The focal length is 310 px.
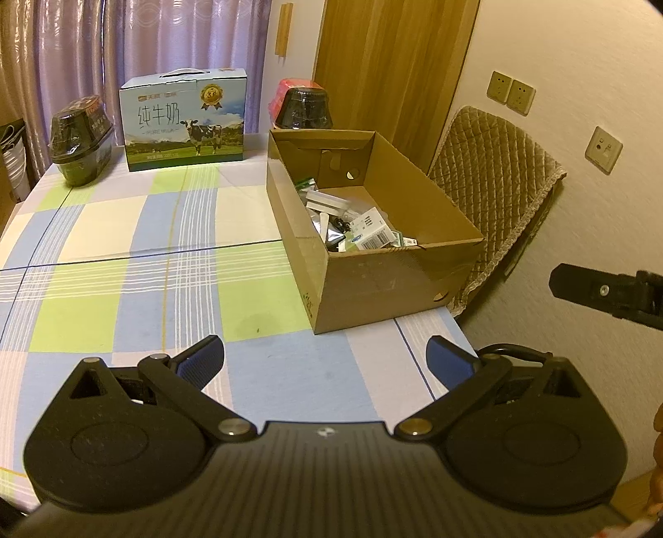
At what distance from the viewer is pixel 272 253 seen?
46.4 centimetres

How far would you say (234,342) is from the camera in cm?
34.4

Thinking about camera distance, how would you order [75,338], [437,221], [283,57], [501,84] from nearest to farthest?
[75,338]
[437,221]
[501,84]
[283,57]

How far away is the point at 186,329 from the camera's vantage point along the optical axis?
1.131ft

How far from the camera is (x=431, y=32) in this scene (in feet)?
2.285

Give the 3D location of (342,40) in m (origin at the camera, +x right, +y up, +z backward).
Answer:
(0.042, 0.591, -0.665)

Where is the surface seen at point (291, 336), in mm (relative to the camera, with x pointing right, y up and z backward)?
(-42, -88, -364)

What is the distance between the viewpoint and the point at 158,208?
499 mm

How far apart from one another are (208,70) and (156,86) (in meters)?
0.132

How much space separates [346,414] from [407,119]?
911mm

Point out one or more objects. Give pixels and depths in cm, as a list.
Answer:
- milk carton [182,120]: 54.3 cm
- cardboard box [373,285]: 33.2 cm
- checked tablecloth [137,265]: 40.2 cm

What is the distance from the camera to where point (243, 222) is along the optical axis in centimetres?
50.8

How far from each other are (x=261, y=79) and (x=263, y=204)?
1.151 meters

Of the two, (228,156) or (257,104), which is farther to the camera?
(257,104)

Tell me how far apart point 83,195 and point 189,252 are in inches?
13.13

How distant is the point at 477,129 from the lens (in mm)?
771

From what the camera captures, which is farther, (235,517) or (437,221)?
(437,221)

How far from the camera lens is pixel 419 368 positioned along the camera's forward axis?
13.84 inches
